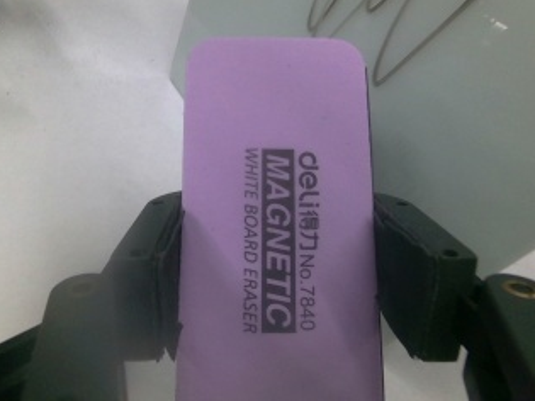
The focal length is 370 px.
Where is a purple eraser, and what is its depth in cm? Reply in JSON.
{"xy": [281, 333], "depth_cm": 7.7}
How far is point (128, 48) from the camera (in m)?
0.28
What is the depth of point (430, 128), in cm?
12.7
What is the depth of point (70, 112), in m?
0.24
